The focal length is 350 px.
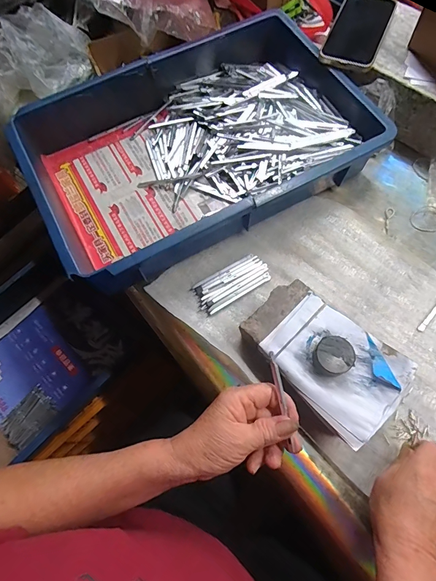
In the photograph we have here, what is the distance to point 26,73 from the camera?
0.546m

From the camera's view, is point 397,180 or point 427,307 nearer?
point 427,307

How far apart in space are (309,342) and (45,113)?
444 mm

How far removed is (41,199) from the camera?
0.409m

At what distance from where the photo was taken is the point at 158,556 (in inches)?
10.80

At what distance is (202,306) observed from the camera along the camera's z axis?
43.1 centimetres

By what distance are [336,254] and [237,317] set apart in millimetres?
151

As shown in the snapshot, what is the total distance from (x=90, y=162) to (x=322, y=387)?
44.1 cm

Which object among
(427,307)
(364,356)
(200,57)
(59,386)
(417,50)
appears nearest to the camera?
(364,356)

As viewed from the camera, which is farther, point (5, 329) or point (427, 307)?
point (5, 329)

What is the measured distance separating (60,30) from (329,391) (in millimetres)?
659

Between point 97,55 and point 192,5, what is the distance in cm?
15.5

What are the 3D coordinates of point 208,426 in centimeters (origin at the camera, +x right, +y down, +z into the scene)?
(-0.8, 11.6, 29.5)

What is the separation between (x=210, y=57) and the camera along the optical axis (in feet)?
1.715

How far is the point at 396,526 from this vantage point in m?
0.281

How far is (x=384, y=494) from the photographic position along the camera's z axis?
0.995 ft

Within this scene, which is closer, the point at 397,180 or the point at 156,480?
the point at 156,480

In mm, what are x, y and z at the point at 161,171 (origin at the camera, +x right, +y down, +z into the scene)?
(-80, -168, 503)

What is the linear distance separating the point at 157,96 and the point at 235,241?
0.837 feet

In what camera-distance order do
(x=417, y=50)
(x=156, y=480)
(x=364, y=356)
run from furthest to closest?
(x=417, y=50)
(x=364, y=356)
(x=156, y=480)

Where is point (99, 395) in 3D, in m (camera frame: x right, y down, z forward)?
(-0.223, 0.199, 0.662)

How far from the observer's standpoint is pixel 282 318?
38.5 centimetres

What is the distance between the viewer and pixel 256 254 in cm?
45.7
